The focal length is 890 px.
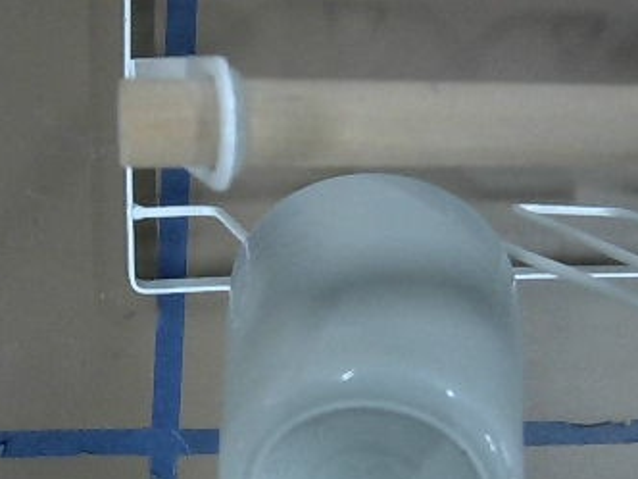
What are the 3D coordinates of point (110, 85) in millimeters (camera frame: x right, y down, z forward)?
(-69, -51, 291)

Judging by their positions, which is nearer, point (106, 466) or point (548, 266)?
point (106, 466)

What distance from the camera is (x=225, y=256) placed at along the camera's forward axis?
31.2cm

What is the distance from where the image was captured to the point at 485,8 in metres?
0.32

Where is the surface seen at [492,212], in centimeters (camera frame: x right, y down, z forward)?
(6.4, -1.0, 33.5)

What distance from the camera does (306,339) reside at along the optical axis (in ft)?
0.56

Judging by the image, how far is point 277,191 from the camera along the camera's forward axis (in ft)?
1.02

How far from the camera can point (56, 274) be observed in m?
0.30

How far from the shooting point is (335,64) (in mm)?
310

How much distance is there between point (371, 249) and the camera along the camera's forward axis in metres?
0.19

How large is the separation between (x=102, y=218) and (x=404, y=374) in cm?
16.6

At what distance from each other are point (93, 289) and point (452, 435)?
0.573ft

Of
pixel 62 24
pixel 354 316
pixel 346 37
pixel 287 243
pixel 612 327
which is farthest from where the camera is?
pixel 612 327

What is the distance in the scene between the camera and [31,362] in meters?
0.30

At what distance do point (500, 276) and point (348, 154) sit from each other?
0.284 feet

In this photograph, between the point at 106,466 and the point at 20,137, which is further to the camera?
the point at 106,466

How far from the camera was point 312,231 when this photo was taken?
20.0 cm

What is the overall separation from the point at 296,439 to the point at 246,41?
173 millimetres

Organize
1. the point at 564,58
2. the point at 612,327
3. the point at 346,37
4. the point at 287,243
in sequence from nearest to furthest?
1. the point at 287,243
2. the point at 346,37
3. the point at 564,58
4. the point at 612,327

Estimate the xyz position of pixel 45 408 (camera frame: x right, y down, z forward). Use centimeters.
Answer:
(-9.5, 5.9, 30.5)

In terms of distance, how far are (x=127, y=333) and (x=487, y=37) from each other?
6.46 inches

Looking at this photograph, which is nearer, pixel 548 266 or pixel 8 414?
pixel 8 414
